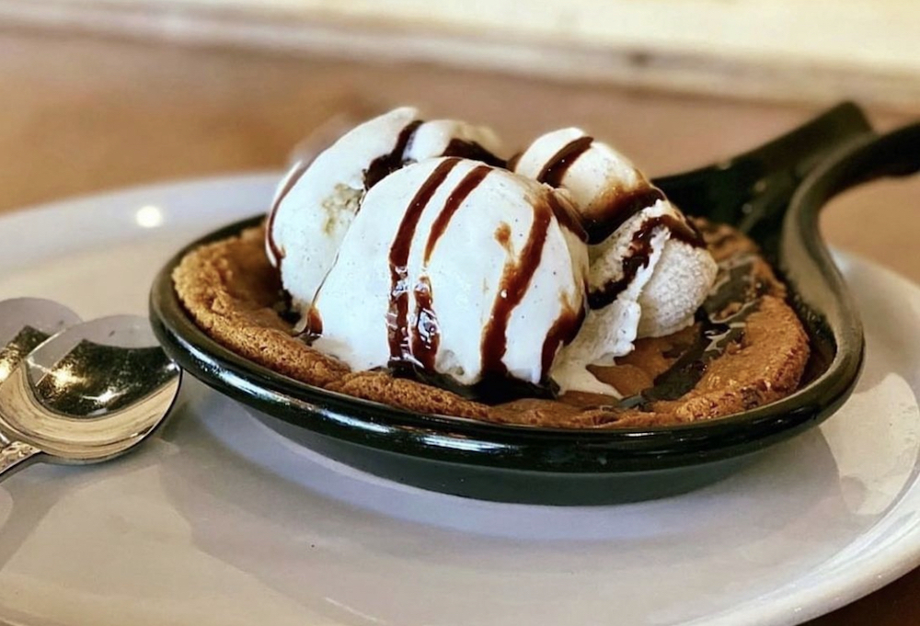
Quick one: depth of the vanilla ice cream scoop at (455, 276)? A rough figure will do. -> 375mm
Looking at this photo, is the skillet dessert at (500, 287) farther from the camera than the point at (730, 279)? (yes/no) -> no
If I'm looking through this camera, how far away is the black skillet rim at (542, 439)? A rough figure will do. -> 344mm
what is distance between the vanilla ice cream scoop at (455, 276) and the skillet dessert at (500, 287)
A rough figure will do. -> 10mm
